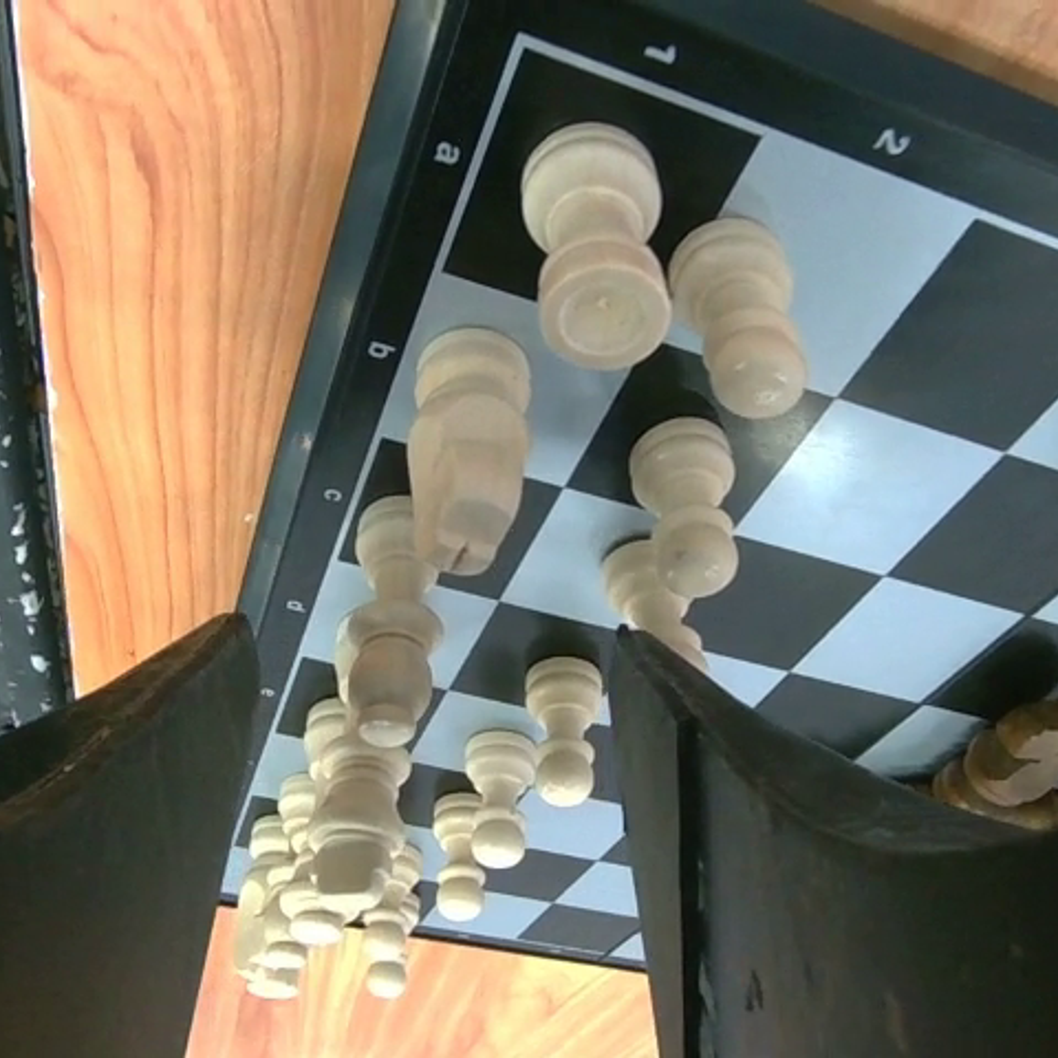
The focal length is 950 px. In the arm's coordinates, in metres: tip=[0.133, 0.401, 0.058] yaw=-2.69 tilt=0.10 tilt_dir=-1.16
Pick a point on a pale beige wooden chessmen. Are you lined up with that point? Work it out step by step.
Pale beige wooden chessmen: pixel (589, 175)
Where the gripper would land: (432, 558)
Gap right in the image ≈ 0.021 m
Gap up in the image ≈ 0.069 m
Image right, in the arm's axes = (cos(yaw), sin(yaw)) = (cos(-2.69), sin(-2.69)) = (-0.900, -0.436)
Image up, in the arm's axes = (-sin(yaw), cos(yaw)) = (0.436, -0.900)
Move = gap right × image right + gap up × image up = 0.021 × (-0.900, -0.436) + 0.069 × (0.436, -0.900) = (0.011, -0.071) m
Target = tip + move = (0.133, 0.401) + (0.011, -0.071) = (0.144, 0.330) m
Distance to move = √(0.011² + (-0.071)²) = 0.072 m
Lined up (within 0.02 m)? 0.072 ≥ 0.02, so no
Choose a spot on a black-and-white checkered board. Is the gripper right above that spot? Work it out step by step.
Black-and-white checkered board: pixel (1043, 384)
Where the gripper would land: (432, 558)
Gap right in the image ≈ 0.093 m
Gap up in the image ≈ 0.033 m
Image right, in the arm's axes = (cos(yaw), sin(yaw)) = (cos(-2.69), sin(-2.69)) = (-0.900, -0.436)
Image up, in the arm's axes = (-sin(yaw), cos(yaw)) = (0.436, -0.900)
Move = gap right × image right + gap up × image up = 0.093 × (-0.900, -0.436) + 0.033 × (0.436, -0.900) = (-0.069, -0.070) m
Target = tip + move = (0.133, 0.401) + (-0.069, -0.070) = (0.064, 0.331) m
Distance to move = √((-0.069)² + (-0.070)²) = 0.098 m
Lined up (within 0.02 m)? 0.098 ≥ 0.02, so no
